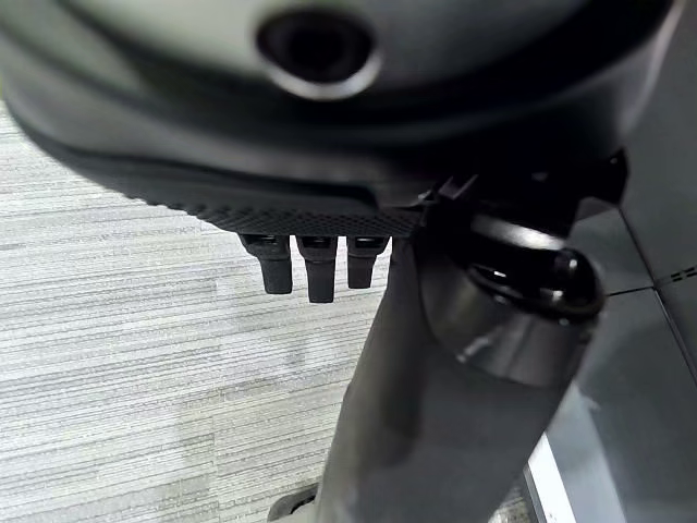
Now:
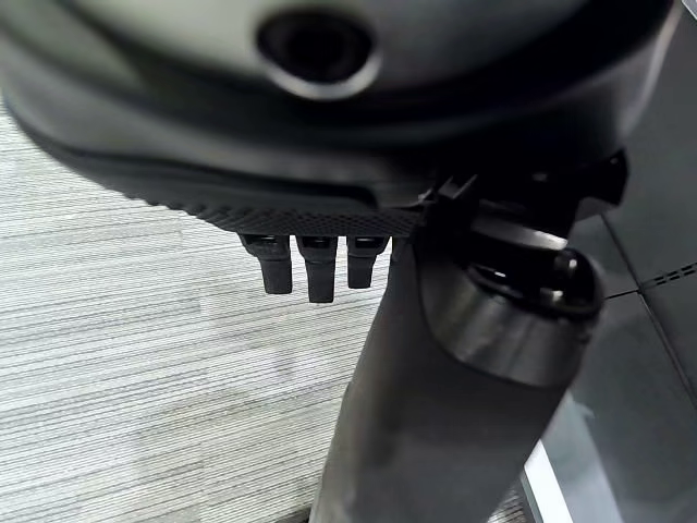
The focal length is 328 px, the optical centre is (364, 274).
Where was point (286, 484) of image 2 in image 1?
[292, 460]
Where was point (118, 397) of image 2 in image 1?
[136, 368]
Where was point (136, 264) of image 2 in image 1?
[157, 243]
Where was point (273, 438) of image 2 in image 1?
[282, 415]
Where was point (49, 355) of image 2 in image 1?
[73, 326]
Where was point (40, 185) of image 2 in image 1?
hidden
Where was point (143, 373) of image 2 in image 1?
[160, 347]
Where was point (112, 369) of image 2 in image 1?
[132, 342]
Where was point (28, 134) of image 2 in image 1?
on the gripper
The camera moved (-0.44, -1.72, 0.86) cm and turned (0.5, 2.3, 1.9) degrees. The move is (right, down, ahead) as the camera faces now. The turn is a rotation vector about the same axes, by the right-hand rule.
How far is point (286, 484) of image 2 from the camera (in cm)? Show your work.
Same point in image 1: (292, 460)
Lens distortion: small
With the camera's turn undone = (292, 460) rotated by (-0.5, -2.3, -1.9) degrees = (284, 468)
Disparity in y = 468 - 484 = -16 px
Pixels from centre = 468 - 274 = 194 px
Depth = (focal length * move down - pixels from centre * move ahead) / disparity = (328 * (-1.72) - 194 * 0.86) / (-16) = (-564.16 - 166.84) / (-16) = -731 / (-16) = 45.7 cm
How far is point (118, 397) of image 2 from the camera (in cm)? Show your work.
Same point in image 1: (136, 368)
Lens distortion: small
With the camera's turn undone = (136, 368) rotated by (-0.5, -2.3, -1.9) degrees = (119, 382)
Disparity in y = 382 - 397 = -15 px
Pixels from centre = 382 - 274 = 108 px
Depth = (focal length * move down - pixels from centre * move ahead) / disparity = (328 * (-1.72) - 108 * 0.86) / (-15) = (-564.16 - 92.88) / (-15) = -657.04 / (-15) = 43.8 cm
